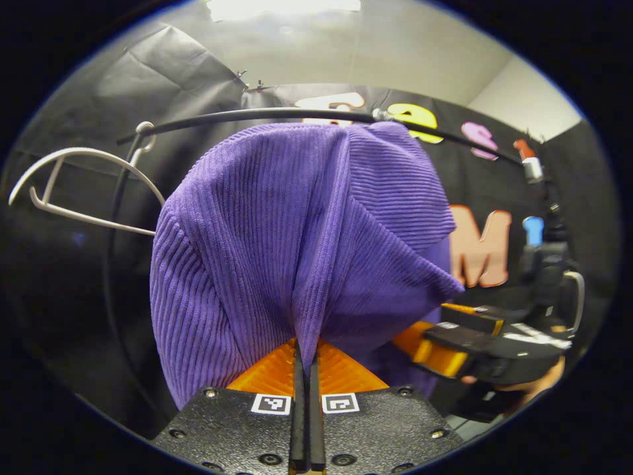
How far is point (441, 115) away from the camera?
1.975 ft

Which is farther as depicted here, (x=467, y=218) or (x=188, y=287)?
(x=467, y=218)

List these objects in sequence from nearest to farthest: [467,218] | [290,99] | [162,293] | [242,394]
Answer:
[242,394]
[162,293]
[467,218]
[290,99]

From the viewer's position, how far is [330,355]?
0.353 ft

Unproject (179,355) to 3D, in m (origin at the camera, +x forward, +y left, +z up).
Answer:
(0.076, 0.071, -0.071)

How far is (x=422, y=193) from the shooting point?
120 millimetres

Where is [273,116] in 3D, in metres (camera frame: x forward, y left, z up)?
(0.213, 0.049, 0.168)

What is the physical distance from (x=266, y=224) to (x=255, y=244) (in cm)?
1.4

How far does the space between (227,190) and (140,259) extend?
417 mm

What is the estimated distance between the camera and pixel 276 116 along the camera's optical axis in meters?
0.214

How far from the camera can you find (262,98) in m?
0.695

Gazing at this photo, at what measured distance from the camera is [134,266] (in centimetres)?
31.7

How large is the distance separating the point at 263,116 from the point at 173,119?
1.279ft

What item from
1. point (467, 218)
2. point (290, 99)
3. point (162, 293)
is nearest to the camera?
point (162, 293)

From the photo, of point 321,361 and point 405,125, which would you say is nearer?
point 321,361

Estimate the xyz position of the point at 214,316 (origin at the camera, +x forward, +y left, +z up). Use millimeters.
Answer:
(94, 53, -48)

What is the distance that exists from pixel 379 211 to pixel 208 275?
0.337 feet

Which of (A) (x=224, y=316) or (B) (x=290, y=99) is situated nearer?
(A) (x=224, y=316)

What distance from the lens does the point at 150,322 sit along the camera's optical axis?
1.150 ft

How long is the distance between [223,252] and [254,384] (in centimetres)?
7.7

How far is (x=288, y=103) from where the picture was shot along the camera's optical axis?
2.177 feet

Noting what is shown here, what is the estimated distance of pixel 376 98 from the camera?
636mm
